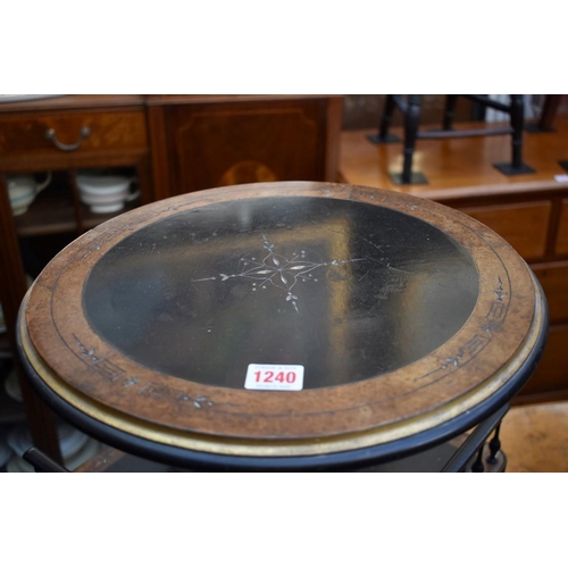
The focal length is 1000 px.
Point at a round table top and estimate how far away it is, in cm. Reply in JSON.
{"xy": [283, 323], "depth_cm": 80.8}
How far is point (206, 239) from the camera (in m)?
0.924
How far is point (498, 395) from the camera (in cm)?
74.8
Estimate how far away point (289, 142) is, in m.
1.176
